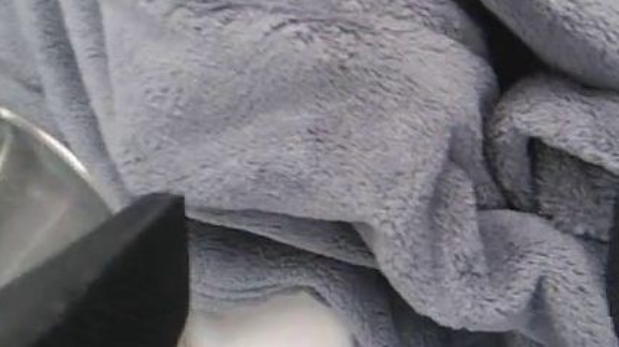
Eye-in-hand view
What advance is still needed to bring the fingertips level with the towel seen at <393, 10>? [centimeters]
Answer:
7.4 centimeters.
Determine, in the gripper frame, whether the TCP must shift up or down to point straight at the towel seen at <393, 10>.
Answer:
Up.
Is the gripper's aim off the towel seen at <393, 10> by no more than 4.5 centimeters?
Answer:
Yep.
